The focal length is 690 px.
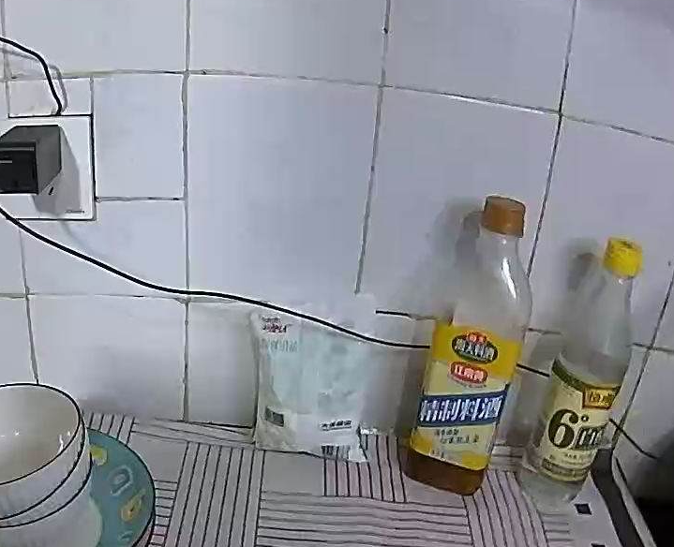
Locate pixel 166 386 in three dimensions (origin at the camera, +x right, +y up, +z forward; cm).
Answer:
(-16.3, -10.6, 64.5)

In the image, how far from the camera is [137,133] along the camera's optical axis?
0.546 metres

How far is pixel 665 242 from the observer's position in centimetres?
60.8

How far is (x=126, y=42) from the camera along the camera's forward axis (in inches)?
20.30

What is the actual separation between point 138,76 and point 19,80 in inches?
3.92

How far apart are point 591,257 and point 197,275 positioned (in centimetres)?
35.5

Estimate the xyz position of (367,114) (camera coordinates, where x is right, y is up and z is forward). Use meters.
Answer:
(0.027, 0.129, 0.554)

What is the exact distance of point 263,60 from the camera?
53.1 centimetres

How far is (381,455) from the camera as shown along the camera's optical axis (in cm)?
64.4

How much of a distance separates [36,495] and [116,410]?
263mm

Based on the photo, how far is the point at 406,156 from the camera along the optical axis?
0.569 m

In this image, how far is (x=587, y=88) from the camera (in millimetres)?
550

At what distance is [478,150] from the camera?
0.570m

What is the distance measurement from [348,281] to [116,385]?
0.243m

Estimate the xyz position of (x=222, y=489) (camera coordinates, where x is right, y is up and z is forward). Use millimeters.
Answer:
(-97, -184, 568)

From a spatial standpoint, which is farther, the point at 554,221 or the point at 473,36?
the point at 554,221

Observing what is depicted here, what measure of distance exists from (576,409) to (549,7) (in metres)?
0.334

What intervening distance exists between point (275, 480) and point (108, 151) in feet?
1.042

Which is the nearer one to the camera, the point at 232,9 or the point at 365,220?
the point at 232,9

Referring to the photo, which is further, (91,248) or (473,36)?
(91,248)

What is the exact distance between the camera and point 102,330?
2.023 feet
